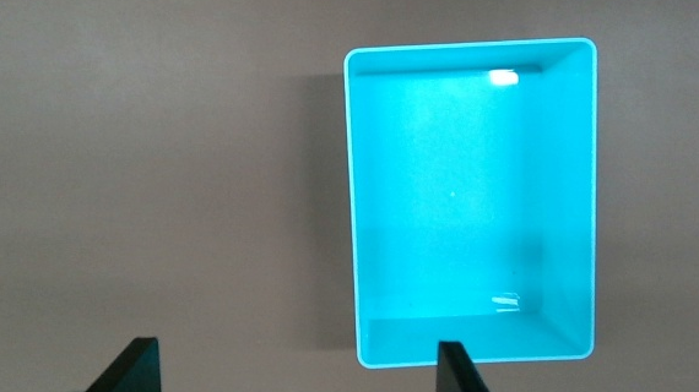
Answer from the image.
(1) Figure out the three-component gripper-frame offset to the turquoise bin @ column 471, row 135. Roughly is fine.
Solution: Right by 17 cm, up by 7 cm and forward by 39 cm.
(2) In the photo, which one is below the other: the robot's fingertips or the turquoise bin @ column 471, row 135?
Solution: The robot's fingertips.
